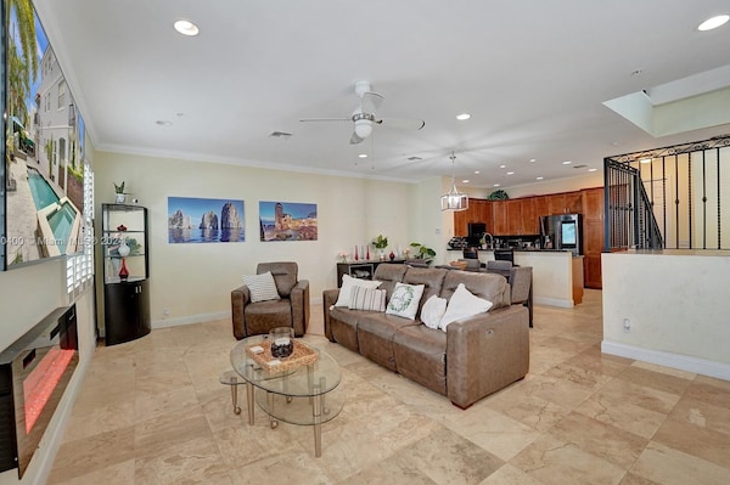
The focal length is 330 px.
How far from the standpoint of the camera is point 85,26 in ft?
7.13

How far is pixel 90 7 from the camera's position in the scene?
2.01m

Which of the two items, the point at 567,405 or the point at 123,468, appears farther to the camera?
the point at 567,405

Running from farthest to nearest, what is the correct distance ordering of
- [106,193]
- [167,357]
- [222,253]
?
[222,253], [106,193], [167,357]

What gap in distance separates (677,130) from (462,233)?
4798mm

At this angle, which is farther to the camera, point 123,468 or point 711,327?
point 711,327

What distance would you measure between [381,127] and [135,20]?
277 cm

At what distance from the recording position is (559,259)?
6227 mm

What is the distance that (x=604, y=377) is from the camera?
10.5 feet

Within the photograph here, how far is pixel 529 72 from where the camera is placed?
297 centimetres

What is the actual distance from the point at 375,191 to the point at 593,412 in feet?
19.3

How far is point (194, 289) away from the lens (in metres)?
5.35

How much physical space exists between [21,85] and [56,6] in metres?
1.05

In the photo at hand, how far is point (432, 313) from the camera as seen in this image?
3.28 meters

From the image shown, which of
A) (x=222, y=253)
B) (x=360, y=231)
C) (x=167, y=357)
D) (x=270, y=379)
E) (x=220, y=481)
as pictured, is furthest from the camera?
(x=360, y=231)

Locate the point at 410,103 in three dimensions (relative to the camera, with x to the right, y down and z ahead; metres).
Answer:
(0.49, -1.50, 3.59)

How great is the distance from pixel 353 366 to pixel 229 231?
3452 mm

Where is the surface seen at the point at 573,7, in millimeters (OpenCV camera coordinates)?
(1339, -1511, 2163)

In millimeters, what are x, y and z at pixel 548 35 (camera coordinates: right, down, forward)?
(1331, -1508, 2446)

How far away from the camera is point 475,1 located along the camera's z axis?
2059mm

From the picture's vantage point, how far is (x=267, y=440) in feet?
7.40

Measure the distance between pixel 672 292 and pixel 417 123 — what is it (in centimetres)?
313

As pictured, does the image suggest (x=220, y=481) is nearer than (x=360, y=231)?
Yes
